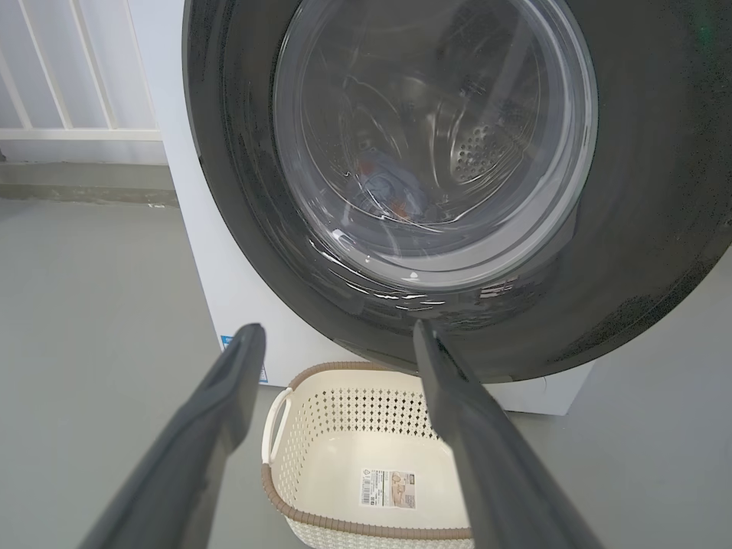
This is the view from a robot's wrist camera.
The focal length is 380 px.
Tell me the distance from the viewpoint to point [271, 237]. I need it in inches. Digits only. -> 17.2
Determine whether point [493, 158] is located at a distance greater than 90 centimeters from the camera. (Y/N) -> N
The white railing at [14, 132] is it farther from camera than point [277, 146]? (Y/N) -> Y
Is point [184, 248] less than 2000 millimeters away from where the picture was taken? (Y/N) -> Y
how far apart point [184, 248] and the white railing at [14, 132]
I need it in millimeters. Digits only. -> 773
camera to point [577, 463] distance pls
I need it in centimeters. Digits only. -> 56.0
